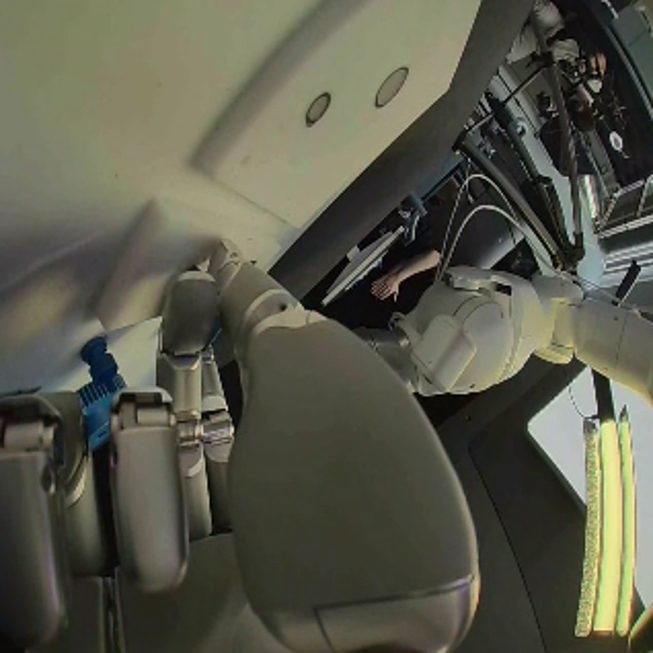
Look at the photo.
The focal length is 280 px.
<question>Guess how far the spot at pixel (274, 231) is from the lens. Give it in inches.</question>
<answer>6.7 inches</answer>
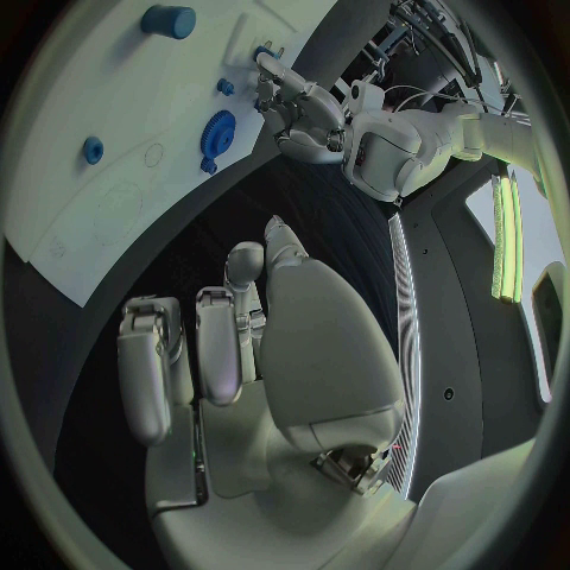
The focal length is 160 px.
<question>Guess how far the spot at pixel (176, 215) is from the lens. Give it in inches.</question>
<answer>9.8 inches</answer>
